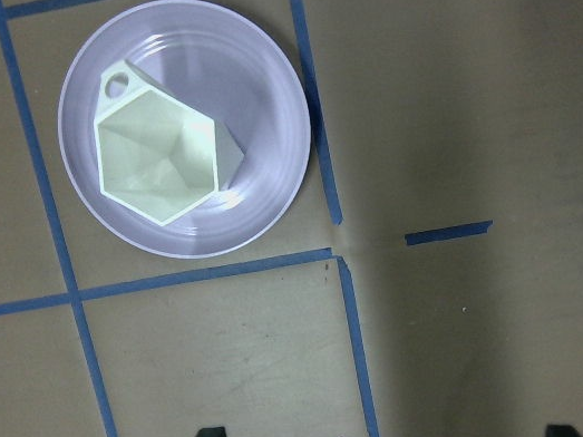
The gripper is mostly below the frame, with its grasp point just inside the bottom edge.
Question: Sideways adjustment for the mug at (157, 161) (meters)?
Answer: 0.164 m to the left

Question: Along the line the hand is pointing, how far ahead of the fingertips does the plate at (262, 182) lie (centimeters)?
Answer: 27.8 cm

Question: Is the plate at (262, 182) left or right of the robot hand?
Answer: left

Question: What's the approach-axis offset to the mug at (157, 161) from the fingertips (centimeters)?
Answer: 25.9 cm

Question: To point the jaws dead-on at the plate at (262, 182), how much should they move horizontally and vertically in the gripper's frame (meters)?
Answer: 0.084 m to the left; 0.082 m up

